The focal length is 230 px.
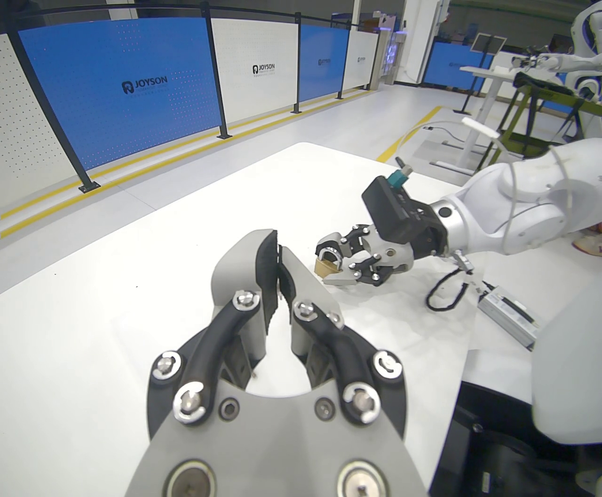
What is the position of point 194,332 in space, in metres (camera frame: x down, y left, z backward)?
(0.106, 0.118, -0.291)

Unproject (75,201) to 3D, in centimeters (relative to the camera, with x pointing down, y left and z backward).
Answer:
(-36.3, 152.4, -156.0)

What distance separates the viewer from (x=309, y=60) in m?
3.056

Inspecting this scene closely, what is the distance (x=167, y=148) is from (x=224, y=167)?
68.5 cm

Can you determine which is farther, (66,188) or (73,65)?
(66,188)

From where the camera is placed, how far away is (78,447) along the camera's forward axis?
0.199m

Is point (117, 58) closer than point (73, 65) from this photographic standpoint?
No

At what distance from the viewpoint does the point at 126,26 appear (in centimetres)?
143.3

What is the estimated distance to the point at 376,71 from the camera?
4.343m

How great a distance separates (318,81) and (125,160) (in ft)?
10.107

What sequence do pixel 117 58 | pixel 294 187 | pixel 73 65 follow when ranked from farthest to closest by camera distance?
pixel 117 58 > pixel 73 65 > pixel 294 187

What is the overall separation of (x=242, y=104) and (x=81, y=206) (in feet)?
6.481

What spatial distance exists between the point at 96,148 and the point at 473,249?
7.615ft

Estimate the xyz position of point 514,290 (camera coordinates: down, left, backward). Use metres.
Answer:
(0.194, -1.141, -1.045)

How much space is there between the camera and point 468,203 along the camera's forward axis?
25.8 cm

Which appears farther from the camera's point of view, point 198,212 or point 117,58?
point 117,58

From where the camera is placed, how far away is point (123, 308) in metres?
0.317

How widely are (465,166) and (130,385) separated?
2920mm

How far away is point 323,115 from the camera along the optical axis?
3167 mm

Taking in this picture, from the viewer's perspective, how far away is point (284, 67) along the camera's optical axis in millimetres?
2789

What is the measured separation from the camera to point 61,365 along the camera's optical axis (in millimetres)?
255

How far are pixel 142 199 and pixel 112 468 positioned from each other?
1.750 meters

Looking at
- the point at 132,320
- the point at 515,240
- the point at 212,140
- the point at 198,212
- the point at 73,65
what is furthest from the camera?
the point at 212,140
